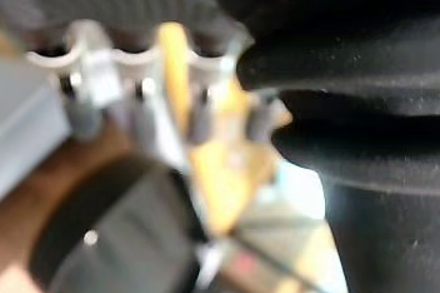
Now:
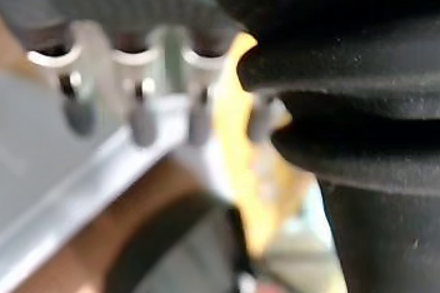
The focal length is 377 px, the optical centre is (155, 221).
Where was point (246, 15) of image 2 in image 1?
on the gripper
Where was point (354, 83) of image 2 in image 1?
on the gripper
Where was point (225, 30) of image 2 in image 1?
on the gripper
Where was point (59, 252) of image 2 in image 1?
out of view
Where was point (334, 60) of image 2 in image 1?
on the gripper
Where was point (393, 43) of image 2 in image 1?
on the gripper
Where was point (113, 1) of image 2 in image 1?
on the gripper
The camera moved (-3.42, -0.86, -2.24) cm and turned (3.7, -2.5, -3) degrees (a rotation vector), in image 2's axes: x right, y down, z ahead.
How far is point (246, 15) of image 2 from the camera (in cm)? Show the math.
In image 1: it moves with the camera, so can't triangulate
Depth by eye: about 6.6 cm
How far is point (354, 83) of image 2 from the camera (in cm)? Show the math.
In image 1: it moves with the camera, so can't triangulate
Depth by eye: about 5.5 cm
